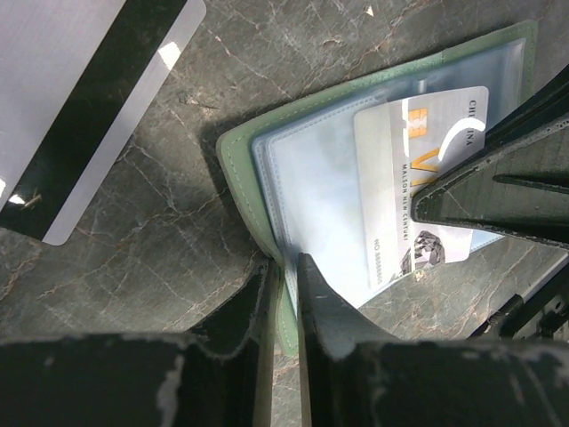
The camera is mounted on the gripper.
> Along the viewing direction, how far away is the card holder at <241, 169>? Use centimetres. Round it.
13
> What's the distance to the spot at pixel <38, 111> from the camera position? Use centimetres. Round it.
10
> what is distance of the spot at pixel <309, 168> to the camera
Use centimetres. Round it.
14
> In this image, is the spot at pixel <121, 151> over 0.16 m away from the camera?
no
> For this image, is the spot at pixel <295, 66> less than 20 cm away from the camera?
yes
